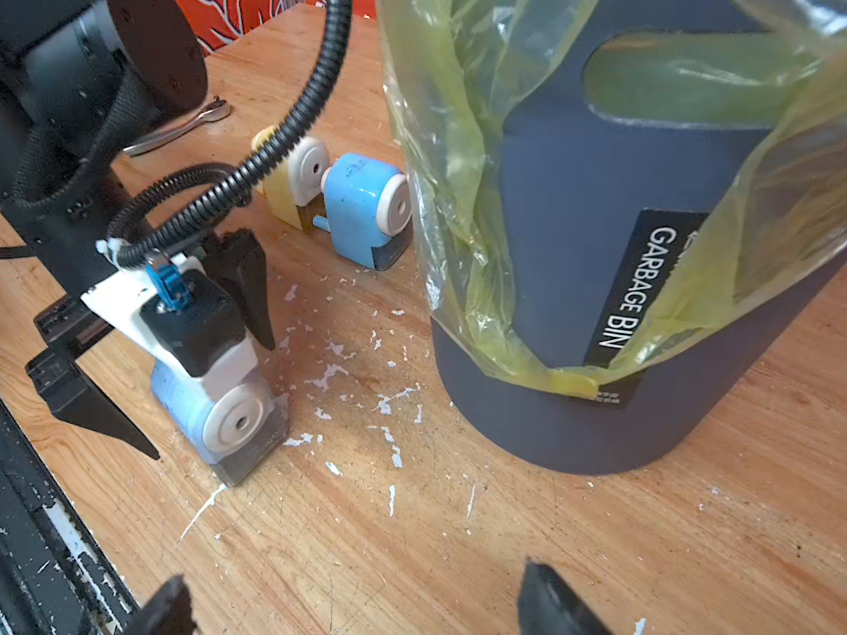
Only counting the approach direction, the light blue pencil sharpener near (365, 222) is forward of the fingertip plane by 35 cm.
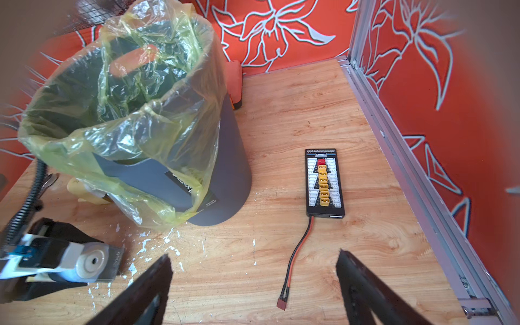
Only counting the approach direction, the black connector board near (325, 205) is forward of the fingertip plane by 21 cm.
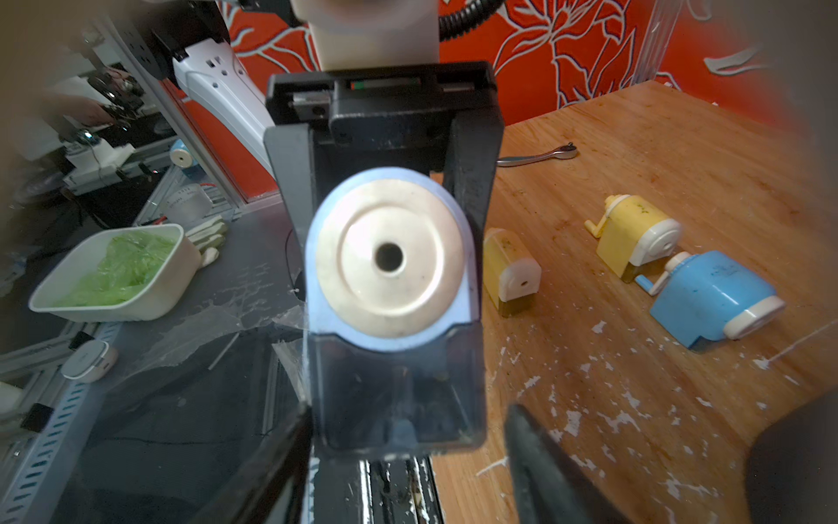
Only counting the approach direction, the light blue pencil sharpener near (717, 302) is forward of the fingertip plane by 17 cm.
